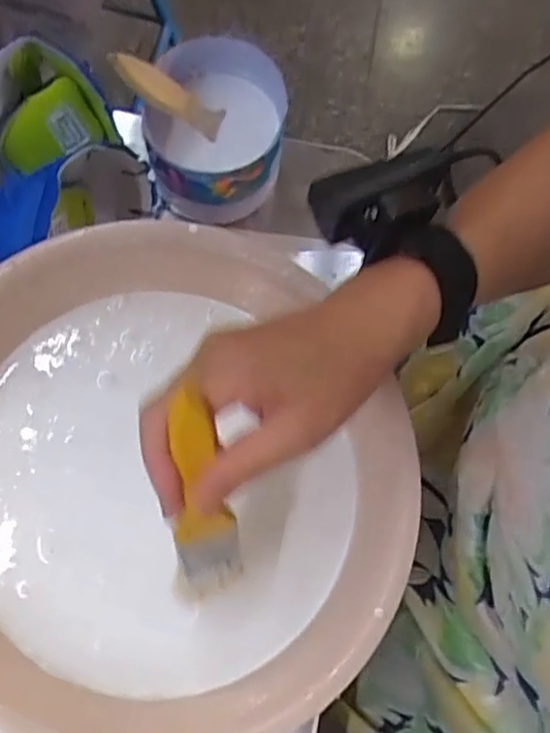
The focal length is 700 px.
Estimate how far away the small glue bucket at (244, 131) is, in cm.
51.8
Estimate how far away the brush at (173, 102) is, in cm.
49.2
